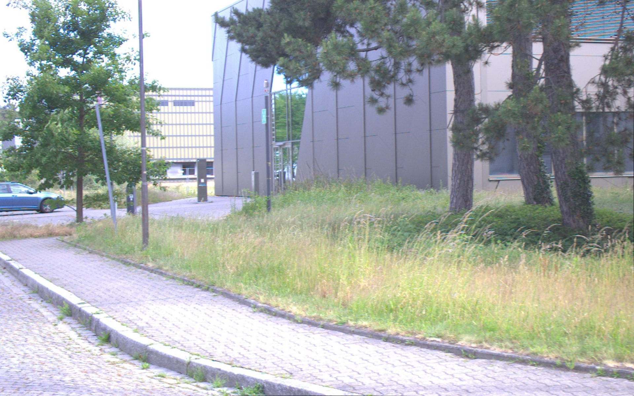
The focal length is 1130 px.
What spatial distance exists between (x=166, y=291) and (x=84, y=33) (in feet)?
58.1

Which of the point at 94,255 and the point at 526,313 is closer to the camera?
the point at 526,313

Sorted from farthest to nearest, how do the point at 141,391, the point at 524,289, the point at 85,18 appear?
1. the point at 85,18
2. the point at 524,289
3. the point at 141,391

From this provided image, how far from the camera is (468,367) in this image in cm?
872

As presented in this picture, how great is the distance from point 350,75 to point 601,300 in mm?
10037

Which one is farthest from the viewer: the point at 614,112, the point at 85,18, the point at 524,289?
the point at 85,18

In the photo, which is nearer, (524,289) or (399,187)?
(524,289)

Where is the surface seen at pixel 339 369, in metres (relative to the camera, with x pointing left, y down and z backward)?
(-0.19, 1.36, -8.82)

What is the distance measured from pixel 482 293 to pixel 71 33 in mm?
22228

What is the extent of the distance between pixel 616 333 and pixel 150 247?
11.5 m

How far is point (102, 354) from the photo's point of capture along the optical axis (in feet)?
34.3

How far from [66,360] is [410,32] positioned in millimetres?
11382

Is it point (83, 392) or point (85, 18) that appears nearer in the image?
point (83, 392)

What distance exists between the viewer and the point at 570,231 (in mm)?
23429

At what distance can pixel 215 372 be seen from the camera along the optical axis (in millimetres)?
9049

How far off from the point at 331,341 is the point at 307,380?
155 cm

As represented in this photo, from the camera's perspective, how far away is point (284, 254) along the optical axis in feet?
51.1

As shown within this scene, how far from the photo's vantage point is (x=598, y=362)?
27.6 feet

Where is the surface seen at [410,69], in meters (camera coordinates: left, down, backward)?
(-1.70, -2.21, -20.22)

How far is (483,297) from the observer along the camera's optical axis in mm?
10559

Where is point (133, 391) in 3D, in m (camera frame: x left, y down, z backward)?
(1.37, 1.49, -8.55)

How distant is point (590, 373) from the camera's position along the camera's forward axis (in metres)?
8.22

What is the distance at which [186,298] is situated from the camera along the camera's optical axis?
43.2 ft
